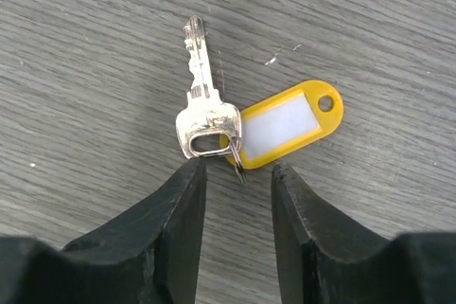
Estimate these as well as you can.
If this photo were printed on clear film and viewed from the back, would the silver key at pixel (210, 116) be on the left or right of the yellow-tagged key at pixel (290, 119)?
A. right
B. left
A
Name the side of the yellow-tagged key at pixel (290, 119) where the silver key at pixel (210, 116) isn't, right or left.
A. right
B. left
A
